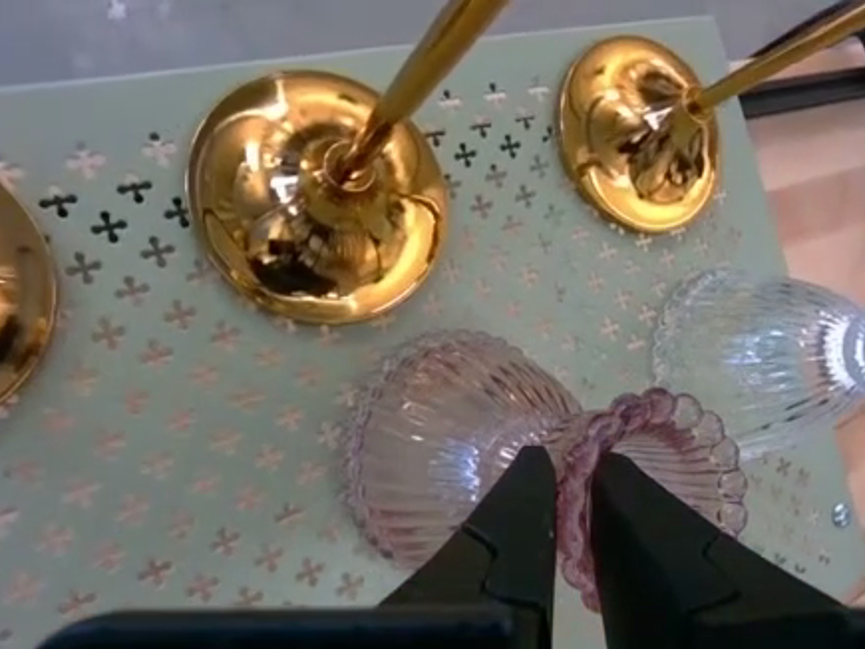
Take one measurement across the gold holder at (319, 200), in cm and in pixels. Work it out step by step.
True size ≈ 5.7 cm
Edge pixels: (211, 111), (438, 170)
Size in pixels = √((438 - 211)² + (170 - 111)²) = 235 px
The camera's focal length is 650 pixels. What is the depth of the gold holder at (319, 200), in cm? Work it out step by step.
Distance from the camera = focal length × true size / size in pixels = 650 × 5.7 / 235 = 15.8 cm
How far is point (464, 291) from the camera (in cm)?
18.7
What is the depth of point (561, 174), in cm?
20.5
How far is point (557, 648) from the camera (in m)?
0.191
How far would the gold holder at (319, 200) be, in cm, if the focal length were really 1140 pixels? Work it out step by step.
Distance from the camera = focal length × true size / size in pixels = 1140 × 5.7 / 235 = 27.7 cm
